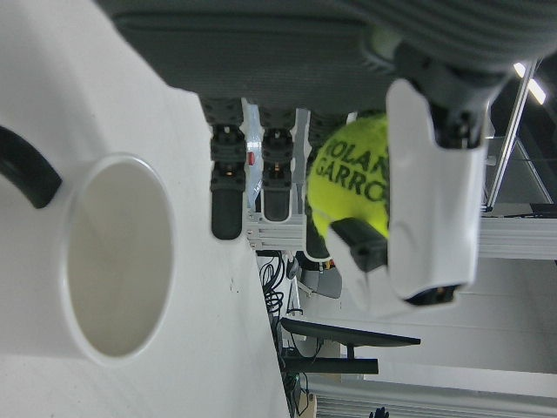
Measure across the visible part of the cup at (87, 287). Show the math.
Real span ≈ 7.6 cm
Endpoints: (87, 163), (87, 357)
Apparent span = 357 - 163 = 194 px
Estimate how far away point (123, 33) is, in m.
0.080
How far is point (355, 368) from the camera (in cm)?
108.5
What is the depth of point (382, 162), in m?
0.116
